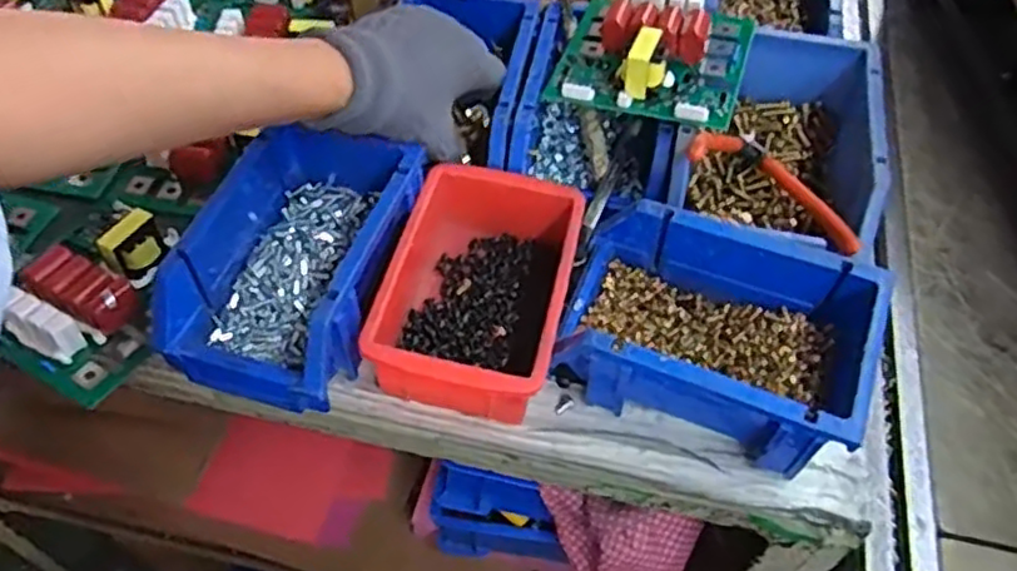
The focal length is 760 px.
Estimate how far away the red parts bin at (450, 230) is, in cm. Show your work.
Edges: (500, 170), (440, 407)
Real size ≈ 14.4 cm
Size in pixels = √((500 − 440)² + (407 − 170)²) = 244 px
Distance from the camera = focal length × real size ÷ size in pixels = 760 × 14.4 ÷ 244 = 44.9 cm
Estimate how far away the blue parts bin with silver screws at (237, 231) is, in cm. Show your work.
Edges: (326, 132), (235, 395)
Real size ≈ 16.2 cm
Size in pixels = √((326 − 235)² + (395 − 132)²) = 278 px
Distance from the camera = focal length × real size ÷ size in pixels = 760 × 16.2 ÷ 278 = 44.3 cm
